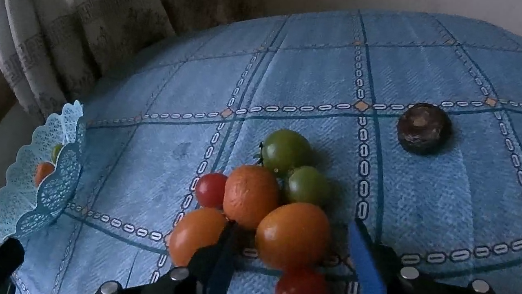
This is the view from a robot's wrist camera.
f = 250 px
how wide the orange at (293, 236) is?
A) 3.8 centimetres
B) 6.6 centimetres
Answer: A)
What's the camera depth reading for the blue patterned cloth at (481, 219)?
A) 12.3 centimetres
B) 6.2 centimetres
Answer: A)
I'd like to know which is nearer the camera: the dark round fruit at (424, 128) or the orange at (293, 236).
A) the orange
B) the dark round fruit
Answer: A)
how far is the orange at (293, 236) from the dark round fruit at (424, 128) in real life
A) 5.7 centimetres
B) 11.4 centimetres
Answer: B)
